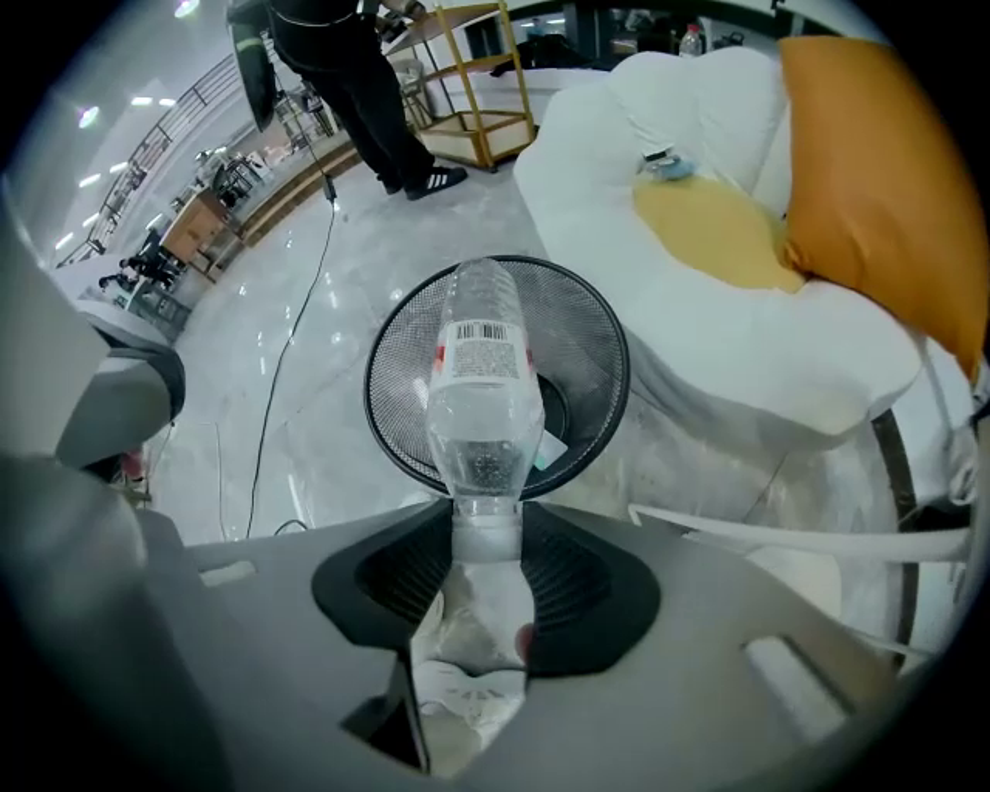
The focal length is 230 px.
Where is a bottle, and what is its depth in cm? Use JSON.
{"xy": [486, 406], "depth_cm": 11.5}
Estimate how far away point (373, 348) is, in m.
0.22
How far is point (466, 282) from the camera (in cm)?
16.0
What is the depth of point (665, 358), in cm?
27.3
